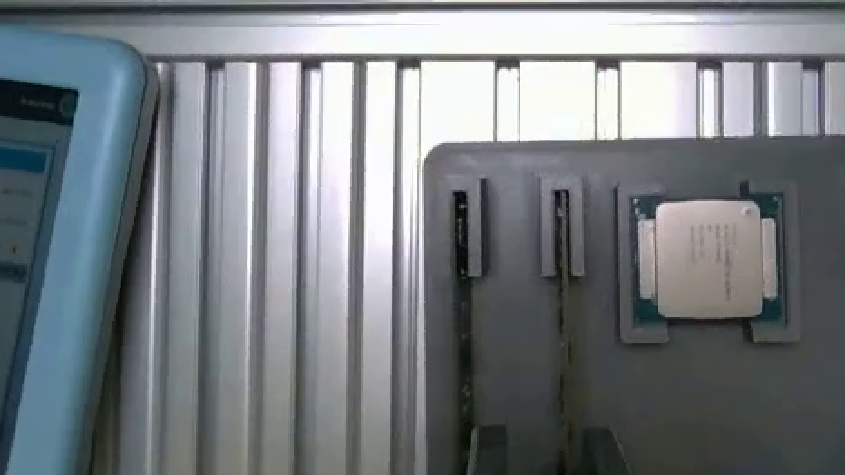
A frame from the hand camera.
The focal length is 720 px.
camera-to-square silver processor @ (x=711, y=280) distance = 26 centimeters
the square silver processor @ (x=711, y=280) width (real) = 4 centimeters
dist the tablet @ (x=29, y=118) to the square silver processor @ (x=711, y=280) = 26 centimeters
